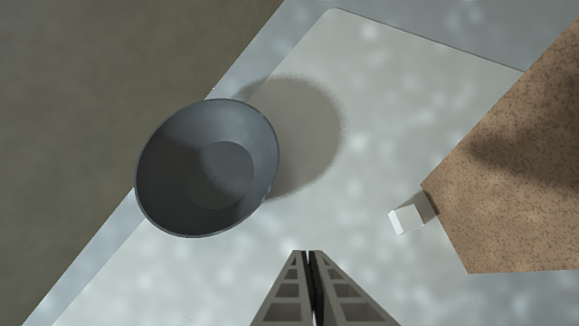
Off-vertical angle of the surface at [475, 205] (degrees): 0
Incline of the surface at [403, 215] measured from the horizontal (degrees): 0
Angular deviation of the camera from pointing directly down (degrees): 25
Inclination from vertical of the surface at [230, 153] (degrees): 90
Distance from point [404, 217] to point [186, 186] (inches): 9
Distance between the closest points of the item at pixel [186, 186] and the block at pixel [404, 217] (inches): 4
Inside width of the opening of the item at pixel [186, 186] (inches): 6
